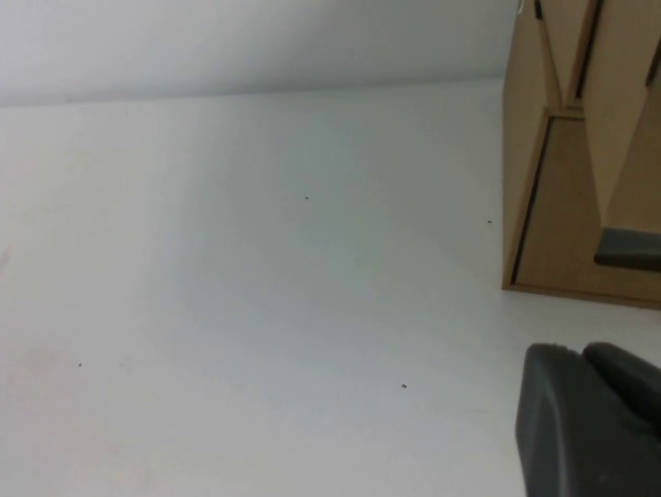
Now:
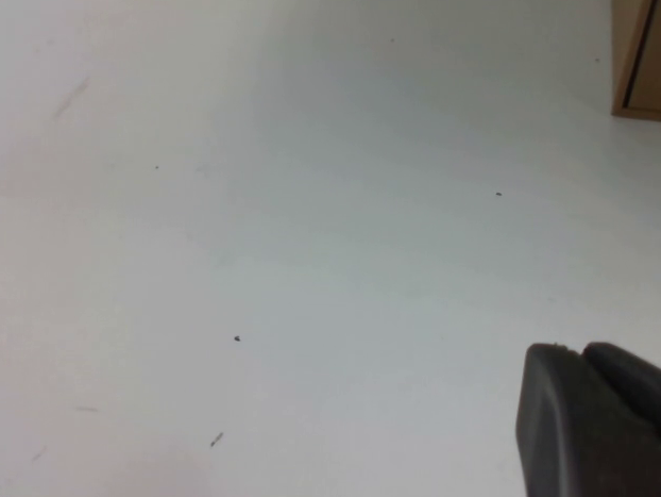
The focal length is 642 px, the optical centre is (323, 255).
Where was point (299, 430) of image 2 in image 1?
out of view
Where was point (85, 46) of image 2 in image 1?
[29, 247]
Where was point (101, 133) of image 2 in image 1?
[47, 358]
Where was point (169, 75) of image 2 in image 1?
[114, 284]
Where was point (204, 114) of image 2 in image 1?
[149, 333]
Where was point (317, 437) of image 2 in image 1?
out of view
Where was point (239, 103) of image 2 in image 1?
[183, 320]
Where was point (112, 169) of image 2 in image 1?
[59, 404]
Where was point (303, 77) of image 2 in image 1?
[243, 291]
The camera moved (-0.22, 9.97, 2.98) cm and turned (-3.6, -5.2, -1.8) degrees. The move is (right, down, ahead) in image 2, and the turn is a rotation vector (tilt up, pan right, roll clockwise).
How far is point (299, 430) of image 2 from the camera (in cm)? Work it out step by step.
In image 1: out of view, so can't triangulate
Depth by eye ≈ 22.6 cm
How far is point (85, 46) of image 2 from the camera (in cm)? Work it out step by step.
In image 1: (29, 247)
Lens distortion: small
Corrected for the turn = (29, 247) rotated by (3.6, 5.2, 1.8) degrees = (97, 200)
Parallax in y = 200 - 46 = 154 px
Pixels from centre = 200 - 255 = -55 px
Depth = (focal length × move down - pixels from centre × move ahead) / parallax = (642 × 9.97 - (-55) × 2.98) / 154 = (6400.74 - (-163.9)) / 154 = 6564.64 / 154 = 42.6 cm
